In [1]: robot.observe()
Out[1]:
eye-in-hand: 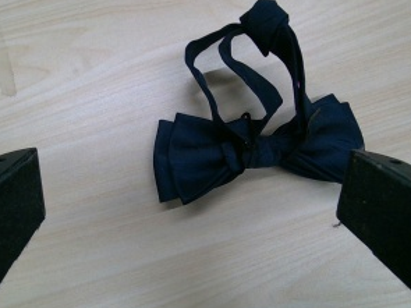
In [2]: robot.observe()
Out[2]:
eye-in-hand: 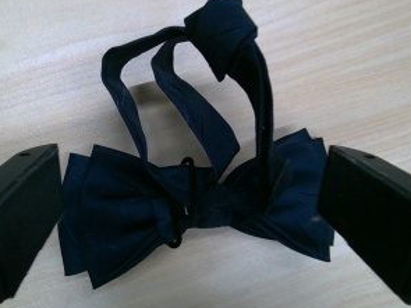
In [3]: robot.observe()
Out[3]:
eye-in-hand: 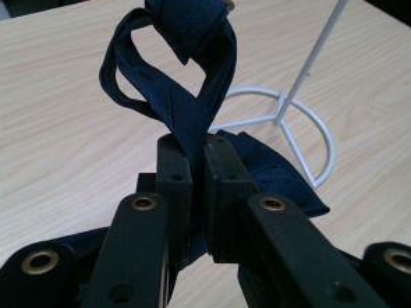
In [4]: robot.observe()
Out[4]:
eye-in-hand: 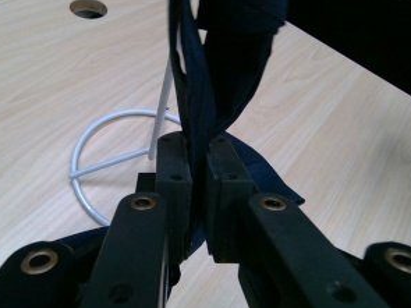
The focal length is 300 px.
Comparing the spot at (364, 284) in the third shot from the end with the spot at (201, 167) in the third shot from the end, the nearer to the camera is the spot at (201, 167) in the third shot from the end.
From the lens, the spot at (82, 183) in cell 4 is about 9.7 in away.
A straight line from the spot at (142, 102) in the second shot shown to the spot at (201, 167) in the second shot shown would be 1.6 in long.
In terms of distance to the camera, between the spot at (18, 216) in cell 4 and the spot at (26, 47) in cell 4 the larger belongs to the spot at (26, 47) in cell 4.
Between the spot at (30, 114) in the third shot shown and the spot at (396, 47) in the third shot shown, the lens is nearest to the spot at (30, 114) in the third shot shown.
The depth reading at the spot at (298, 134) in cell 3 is 13.2 in.
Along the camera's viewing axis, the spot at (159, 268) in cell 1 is 6.5 in out.
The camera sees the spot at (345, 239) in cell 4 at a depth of 11.6 in.
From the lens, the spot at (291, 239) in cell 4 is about 2.6 in away.
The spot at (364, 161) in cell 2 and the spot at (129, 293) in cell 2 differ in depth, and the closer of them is the spot at (364, 161) in cell 2.
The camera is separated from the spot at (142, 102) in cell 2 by 5.3 in.
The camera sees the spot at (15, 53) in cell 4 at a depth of 12.3 in.
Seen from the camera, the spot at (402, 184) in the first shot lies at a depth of 3.0 in.
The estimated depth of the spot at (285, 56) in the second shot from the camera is 5.9 in.
